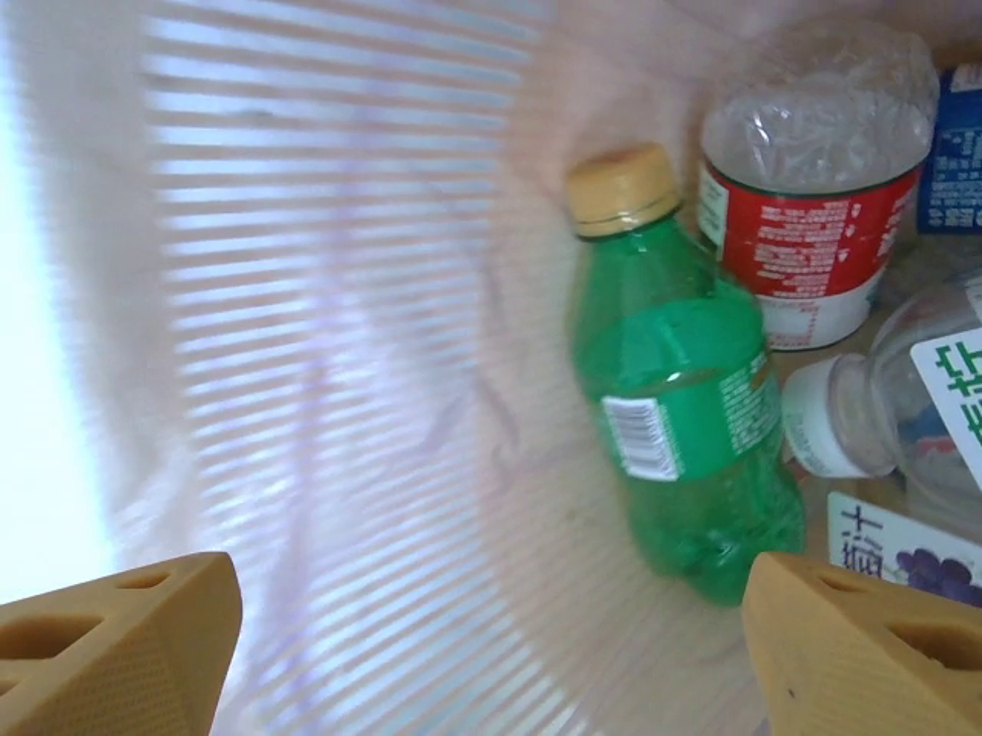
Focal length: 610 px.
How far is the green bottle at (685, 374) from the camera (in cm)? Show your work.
True size: about 5.5 cm
Edges: (590, 403), (768, 350)
Size in the image = sqrt((768 - 590)^2 + (403 - 350)^2) = 186 px
Depth = focal length * true size / size in the image = 610 * 5.5 / 186 = 18.0 cm
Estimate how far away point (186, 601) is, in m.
0.080
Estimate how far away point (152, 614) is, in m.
0.072
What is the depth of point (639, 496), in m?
0.204
